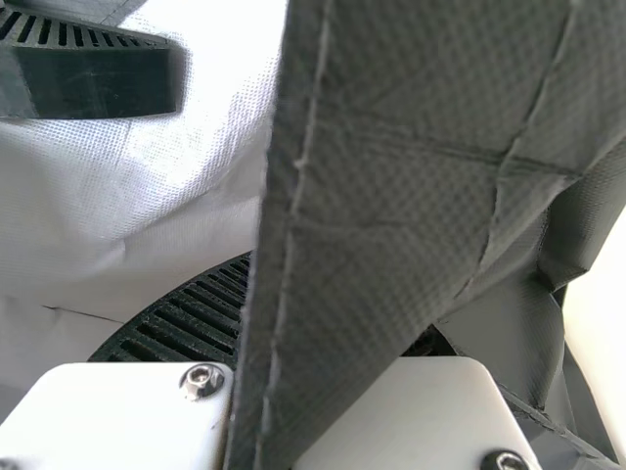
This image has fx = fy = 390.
**What is the distance between the camera and pixel (586, 322)? Measure in inches.**
Approximately 12.3 inches.

